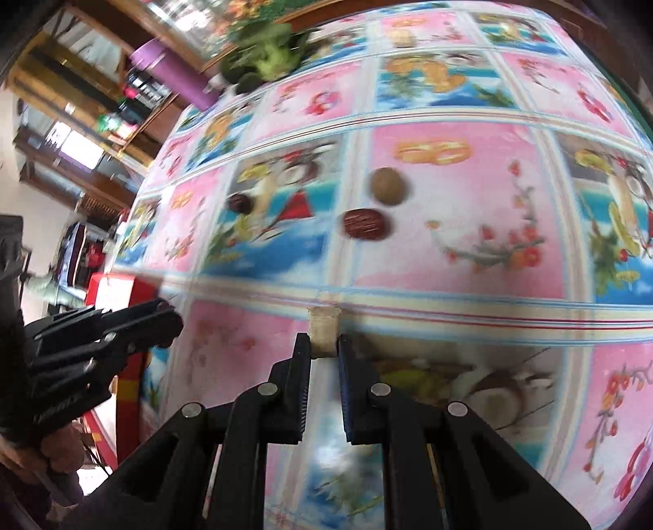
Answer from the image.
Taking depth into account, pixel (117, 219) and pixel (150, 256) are 4042 millimeters apart.
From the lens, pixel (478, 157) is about 127 millimeters away.
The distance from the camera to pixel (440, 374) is 107 millimeters.
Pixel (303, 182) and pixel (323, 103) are 106 millimeters apart.
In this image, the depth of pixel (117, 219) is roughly 2869 millimeters.
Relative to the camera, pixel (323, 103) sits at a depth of 211 millimeters.
